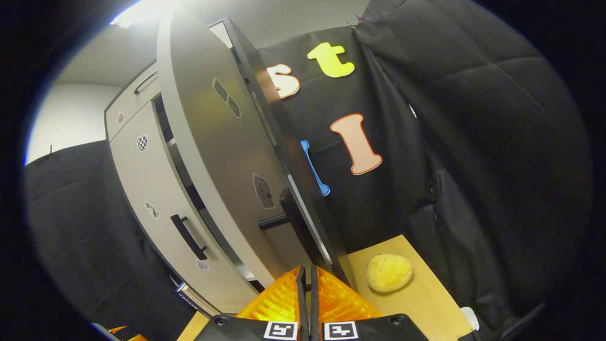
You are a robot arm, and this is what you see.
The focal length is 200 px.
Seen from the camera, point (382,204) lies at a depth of 91.5 centimetres.
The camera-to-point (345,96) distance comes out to 87.5 centimetres.
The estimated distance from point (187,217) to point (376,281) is 63.3 centimetres.
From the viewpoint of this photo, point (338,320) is 6.4 centimetres away.
